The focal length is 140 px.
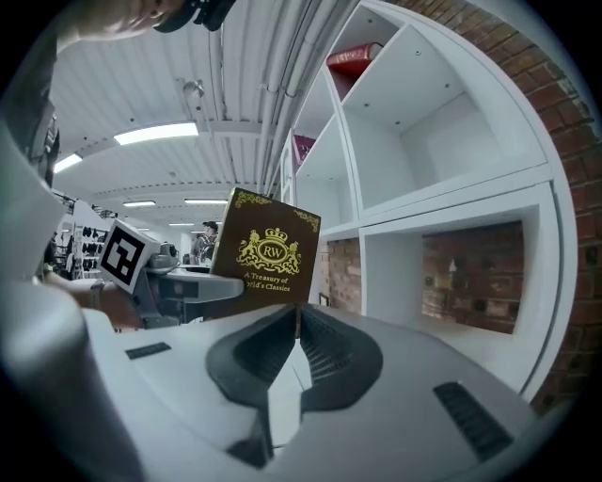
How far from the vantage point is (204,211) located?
10.751 ft

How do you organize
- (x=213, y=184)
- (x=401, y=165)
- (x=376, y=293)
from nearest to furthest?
(x=376, y=293) → (x=401, y=165) → (x=213, y=184)

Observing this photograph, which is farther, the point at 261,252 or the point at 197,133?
the point at 197,133

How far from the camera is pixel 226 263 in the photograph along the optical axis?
18.1cm

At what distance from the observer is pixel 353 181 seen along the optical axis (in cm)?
28.1

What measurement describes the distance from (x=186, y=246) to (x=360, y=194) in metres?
4.497

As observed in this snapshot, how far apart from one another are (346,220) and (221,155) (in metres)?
2.538

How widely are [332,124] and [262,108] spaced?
1.675 metres

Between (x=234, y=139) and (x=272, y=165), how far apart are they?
716 millimetres

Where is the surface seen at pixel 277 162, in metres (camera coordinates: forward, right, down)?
(2.063, -0.366, -1.160)

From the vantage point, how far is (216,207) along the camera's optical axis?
3.374 m

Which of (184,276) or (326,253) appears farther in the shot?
(326,253)

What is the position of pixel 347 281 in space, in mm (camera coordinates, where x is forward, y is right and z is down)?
(787, 275, 260)

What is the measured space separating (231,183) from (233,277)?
142.71 inches

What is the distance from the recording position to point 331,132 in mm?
384

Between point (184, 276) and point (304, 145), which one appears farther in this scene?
point (304, 145)

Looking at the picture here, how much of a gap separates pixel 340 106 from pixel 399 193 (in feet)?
0.902

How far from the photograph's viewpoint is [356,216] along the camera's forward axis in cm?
28.0

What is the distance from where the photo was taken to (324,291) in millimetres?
1020

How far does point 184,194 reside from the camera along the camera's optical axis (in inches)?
114.72

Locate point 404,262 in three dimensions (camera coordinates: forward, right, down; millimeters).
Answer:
(291, 248, 61)

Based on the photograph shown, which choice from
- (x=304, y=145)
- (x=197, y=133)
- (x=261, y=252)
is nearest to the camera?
(x=261, y=252)

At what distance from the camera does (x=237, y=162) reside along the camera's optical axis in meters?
2.400
